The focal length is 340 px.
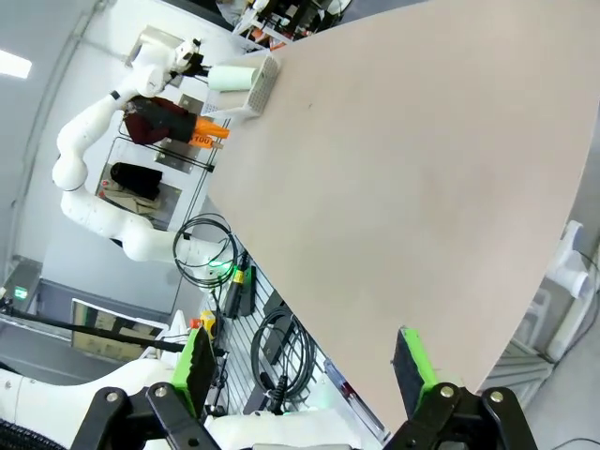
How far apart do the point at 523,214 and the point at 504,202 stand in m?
0.03

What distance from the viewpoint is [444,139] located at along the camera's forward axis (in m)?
0.39

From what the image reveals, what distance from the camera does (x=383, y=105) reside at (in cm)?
50.6

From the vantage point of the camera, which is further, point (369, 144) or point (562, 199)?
point (369, 144)

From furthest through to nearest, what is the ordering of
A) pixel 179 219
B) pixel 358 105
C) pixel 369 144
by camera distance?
pixel 179 219 → pixel 358 105 → pixel 369 144

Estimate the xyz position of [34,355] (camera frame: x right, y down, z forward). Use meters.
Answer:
(-2.713, 1.213, 2.519)

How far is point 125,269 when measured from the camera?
4252mm

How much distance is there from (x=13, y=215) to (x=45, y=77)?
5.610 feet

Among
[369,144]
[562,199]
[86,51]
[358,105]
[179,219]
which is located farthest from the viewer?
[179,219]

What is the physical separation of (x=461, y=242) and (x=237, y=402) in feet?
2.67

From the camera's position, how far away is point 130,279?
4.34m

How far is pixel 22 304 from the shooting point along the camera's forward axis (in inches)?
114.92

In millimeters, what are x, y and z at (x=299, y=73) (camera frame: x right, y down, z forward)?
(-6, -433, 835)

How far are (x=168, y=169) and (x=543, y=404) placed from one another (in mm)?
4470

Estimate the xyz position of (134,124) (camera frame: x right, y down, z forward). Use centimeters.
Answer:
(-173.0, -115.8, 309.4)

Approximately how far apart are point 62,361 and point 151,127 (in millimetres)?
2655

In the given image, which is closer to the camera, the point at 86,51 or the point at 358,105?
the point at 358,105

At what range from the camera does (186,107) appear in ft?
13.07

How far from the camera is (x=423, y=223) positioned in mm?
386

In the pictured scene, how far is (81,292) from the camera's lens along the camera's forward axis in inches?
158.69

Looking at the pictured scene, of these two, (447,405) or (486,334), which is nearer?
(447,405)

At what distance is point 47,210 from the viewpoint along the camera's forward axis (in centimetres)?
349.8

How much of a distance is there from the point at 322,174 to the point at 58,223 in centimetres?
440.3
